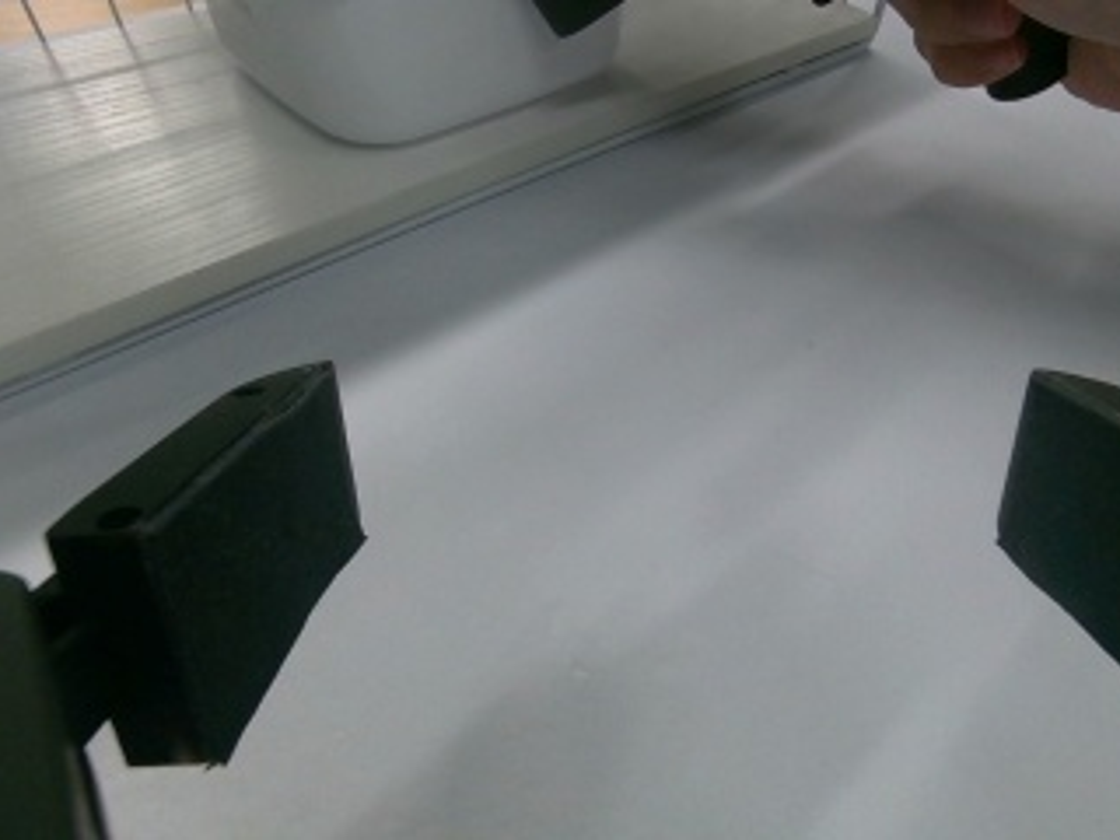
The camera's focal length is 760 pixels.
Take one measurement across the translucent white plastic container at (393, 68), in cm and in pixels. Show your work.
Actual size ≈ 11.6 cm
Edges: (246, 71), (596, 71)
Apparent size = 596 - 246 = 350 px
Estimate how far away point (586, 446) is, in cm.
18.3
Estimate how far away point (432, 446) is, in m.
0.18
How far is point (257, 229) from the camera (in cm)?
20.4
